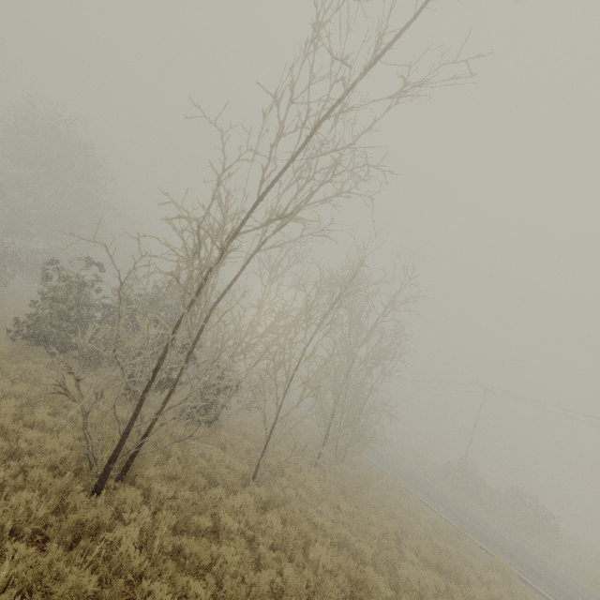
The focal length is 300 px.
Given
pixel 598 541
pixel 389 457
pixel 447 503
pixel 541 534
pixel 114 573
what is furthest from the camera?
pixel 598 541

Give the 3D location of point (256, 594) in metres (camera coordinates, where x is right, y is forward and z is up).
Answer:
(-0.80, 5.54, -5.44)

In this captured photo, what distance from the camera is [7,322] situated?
54.6 feet

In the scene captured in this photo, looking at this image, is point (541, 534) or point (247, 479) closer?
point (247, 479)

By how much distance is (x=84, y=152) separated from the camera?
92.5ft

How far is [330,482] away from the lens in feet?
47.1

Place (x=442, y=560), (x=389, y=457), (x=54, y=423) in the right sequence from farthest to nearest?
(x=389, y=457) > (x=442, y=560) > (x=54, y=423)

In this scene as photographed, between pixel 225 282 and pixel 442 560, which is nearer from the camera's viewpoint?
pixel 442 560

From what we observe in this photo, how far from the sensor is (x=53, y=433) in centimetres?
766

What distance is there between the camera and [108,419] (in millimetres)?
9336

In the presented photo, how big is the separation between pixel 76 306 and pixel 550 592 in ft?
80.1

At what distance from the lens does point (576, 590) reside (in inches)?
575

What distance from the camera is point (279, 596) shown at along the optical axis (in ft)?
20.0

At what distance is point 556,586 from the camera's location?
545 inches

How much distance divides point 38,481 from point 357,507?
11.8m

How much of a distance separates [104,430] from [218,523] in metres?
4.14

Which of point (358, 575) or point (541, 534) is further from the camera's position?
point (541, 534)

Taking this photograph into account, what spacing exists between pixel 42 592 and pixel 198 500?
3.62 metres

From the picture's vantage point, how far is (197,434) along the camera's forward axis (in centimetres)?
1218

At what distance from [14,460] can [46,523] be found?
2.19 metres

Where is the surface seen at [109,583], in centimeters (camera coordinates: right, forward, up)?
(-302, 475, -449)
